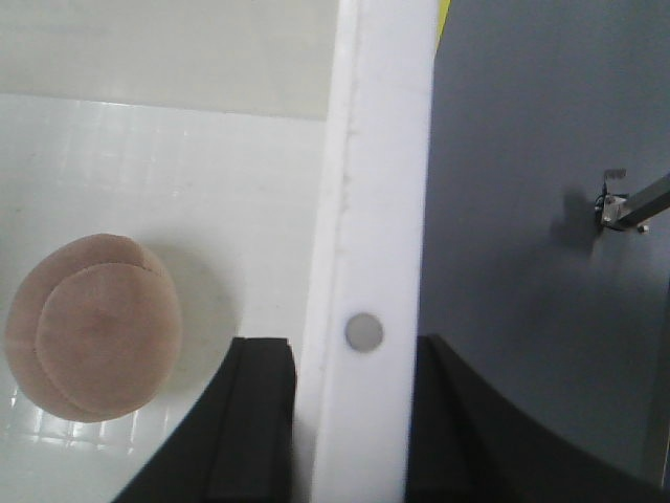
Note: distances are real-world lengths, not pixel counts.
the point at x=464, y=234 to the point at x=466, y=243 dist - 1 inch
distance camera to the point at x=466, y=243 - 47 inches
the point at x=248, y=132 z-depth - 13 inches
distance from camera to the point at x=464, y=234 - 47 inches
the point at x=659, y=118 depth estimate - 44 inches
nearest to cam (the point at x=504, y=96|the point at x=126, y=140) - the point at x=126, y=140
